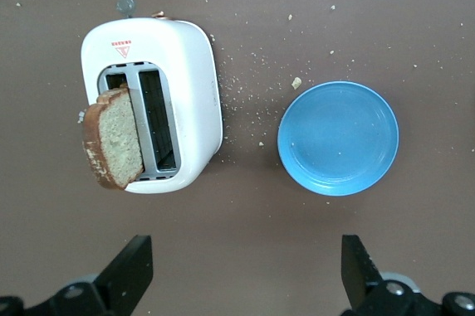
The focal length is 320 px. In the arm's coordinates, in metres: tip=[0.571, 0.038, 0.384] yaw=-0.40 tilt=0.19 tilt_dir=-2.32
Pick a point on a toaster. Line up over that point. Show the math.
Toaster: pixel (159, 55)
Going straight down, the gripper lands at: (277, 96)
Gap right in the image ~ -0.129 m
Gap up in the image ~ 0.080 m
Image right, in the arm's axes = (cos(yaw), sin(yaw)) = (cos(-0.40), sin(-0.40)) = (0.921, -0.389)
Image up, in the arm's axes = (-sin(yaw), cos(yaw)) = (0.389, 0.921)
Move = gap right * image right + gap up * image up = -0.129 * (0.921, -0.389) + 0.080 * (0.389, 0.921) = (-0.088, 0.124) m
New position = tip + move = (0.571, 0.038) + (-0.088, 0.124) = (0.483, 0.162) m
Length of the move = sqrt((-0.088)**2 + 0.124**2) = 0.152 m
Lined up already (within 0.02 m)? 0.152 >= 0.02, so no
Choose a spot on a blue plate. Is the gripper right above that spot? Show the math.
Blue plate: pixel (338, 131)
Going straight down, the gripper lands at: (277, 96)
Gap right in the image ~ 0.103 m
Gap up in the image ~ -0.059 m
Image right, in the arm's axes = (cos(yaw), sin(yaw)) = (cos(-0.40), sin(-0.40)) = (0.921, -0.389)
Image up, in the arm's axes = (-sin(yaw), cos(yaw)) = (0.389, 0.921)
Move = gap right * image right + gap up * image up = 0.103 * (0.921, -0.389) + (-0.059) * (0.389, 0.921) = (0.072, -0.094) m
New position = tip + move = (0.571, 0.038) + (0.072, -0.094) = (0.643, -0.056) m
Length of the move = sqrt(0.072**2 + (-0.094)**2) = 0.118 m
Lined up (within 0.02 m)? 0.118 >= 0.02, so no
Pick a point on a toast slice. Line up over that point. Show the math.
Toast slice: pixel (111, 145)
Going straight down, the gripper lands at: (277, 96)
Gap right in the image ~ -0.170 m
Gap up in the image ~ -0.011 m
Image right, in the arm's axes = (cos(yaw), sin(yaw)) = (cos(-0.40), sin(-0.40)) = (0.921, -0.389)
Image up, in the arm's axes = (-sin(yaw), cos(yaw)) = (0.389, 0.921)
Move = gap right * image right + gap up * image up = -0.170 * (0.921, -0.389) + (-0.011) * (0.389, 0.921) = (-0.161, 0.056) m
New position = tip + move = (0.571, 0.038) + (-0.161, 0.056) = (0.410, 0.094) m
Length of the move = sqrt((-0.161)**2 + 0.056**2) = 0.170 m
Lined up already (within 0.02 m)? 0.170 >= 0.02, so no
